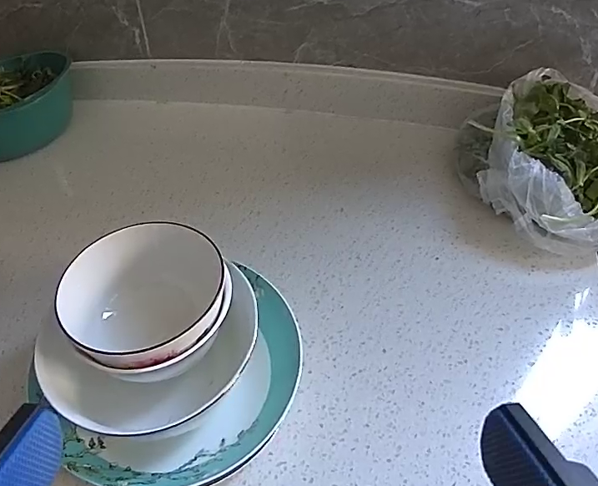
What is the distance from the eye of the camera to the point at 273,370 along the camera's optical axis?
1.147 feet

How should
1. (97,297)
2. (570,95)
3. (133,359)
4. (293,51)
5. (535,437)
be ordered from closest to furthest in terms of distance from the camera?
(535,437) < (133,359) < (97,297) < (570,95) < (293,51)

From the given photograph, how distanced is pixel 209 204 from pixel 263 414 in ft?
0.89

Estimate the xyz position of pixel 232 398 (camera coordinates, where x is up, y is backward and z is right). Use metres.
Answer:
(-0.109, -0.344, -0.046)

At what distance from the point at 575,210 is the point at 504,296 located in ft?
0.38

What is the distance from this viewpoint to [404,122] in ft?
2.08

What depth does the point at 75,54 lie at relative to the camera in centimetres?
69.0

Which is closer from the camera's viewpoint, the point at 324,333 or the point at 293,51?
the point at 324,333

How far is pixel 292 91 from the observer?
644 millimetres

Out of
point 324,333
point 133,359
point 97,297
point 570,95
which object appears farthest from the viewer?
point 570,95

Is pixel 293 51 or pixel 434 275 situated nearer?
pixel 434 275

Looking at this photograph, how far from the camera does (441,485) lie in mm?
316

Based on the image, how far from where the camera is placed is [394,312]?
1.395 ft

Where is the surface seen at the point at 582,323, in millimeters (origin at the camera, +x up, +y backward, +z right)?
(-70, -405, 256)

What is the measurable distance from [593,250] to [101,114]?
2.166 feet

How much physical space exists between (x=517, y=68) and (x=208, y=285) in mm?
458

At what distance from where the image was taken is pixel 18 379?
0.38m

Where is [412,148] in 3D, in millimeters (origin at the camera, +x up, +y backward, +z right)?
(113, -593, 136)

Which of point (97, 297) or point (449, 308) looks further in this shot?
point (449, 308)

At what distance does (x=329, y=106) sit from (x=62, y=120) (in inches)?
14.45

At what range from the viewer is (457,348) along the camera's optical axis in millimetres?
397

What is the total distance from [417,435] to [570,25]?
1.558 feet

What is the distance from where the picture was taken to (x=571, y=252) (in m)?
0.45
